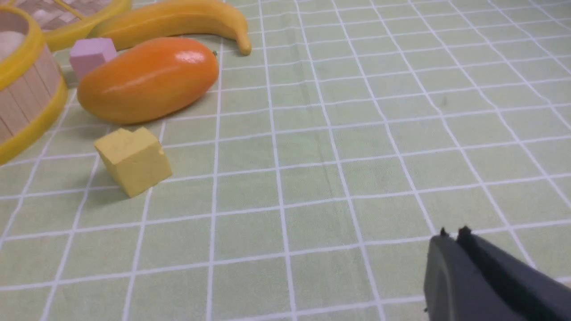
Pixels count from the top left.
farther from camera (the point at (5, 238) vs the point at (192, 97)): the point at (192, 97)
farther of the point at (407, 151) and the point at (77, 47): the point at (77, 47)
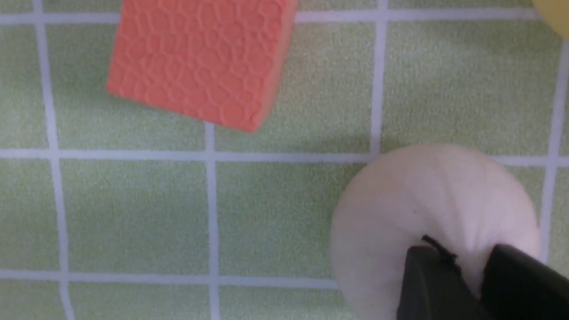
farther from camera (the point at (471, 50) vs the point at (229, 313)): the point at (229, 313)
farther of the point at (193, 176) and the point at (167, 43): the point at (193, 176)
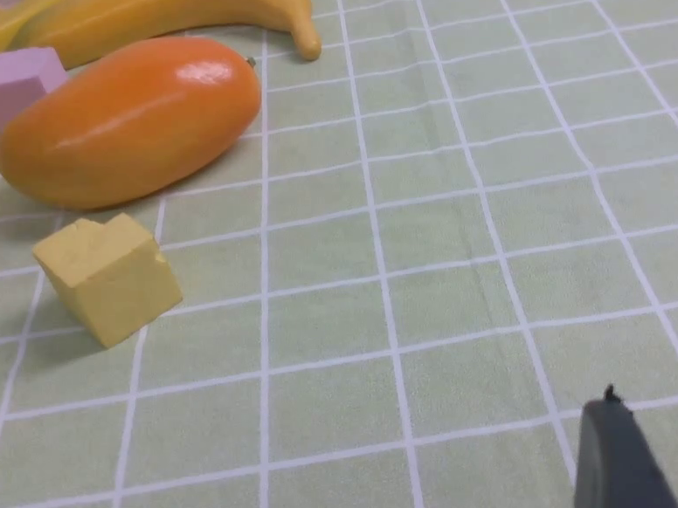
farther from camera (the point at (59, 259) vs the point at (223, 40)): the point at (223, 40)
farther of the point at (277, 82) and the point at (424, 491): the point at (277, 82)
